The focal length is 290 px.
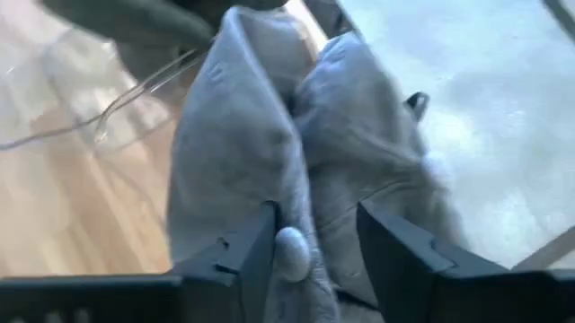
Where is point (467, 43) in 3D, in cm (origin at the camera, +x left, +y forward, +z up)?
(-76.4, 124.5, 51.4)

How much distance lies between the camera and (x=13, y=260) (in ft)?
0.945

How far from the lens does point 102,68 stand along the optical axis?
1.035ft

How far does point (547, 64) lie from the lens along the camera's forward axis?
124.5 centimetres

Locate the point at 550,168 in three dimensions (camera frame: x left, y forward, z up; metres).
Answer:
(-1.081, 1.198, -0.025)

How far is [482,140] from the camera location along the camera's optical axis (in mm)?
1203

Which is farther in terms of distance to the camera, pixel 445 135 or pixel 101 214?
pixel 445 135

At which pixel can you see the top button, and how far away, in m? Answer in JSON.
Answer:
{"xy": [289, 253], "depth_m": 0.091}

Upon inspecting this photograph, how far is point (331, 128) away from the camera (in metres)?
0.131

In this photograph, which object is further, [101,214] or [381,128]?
[101,214]

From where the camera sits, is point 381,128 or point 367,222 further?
point 381,128

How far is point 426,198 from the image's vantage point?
126 mm

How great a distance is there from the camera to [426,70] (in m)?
1.228

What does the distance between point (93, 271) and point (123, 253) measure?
0.110 ft

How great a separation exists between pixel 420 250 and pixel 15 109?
1.349 feet

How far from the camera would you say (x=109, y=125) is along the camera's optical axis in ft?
1.009

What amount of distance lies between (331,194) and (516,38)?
157.7 cm

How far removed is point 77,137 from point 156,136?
0.084 m
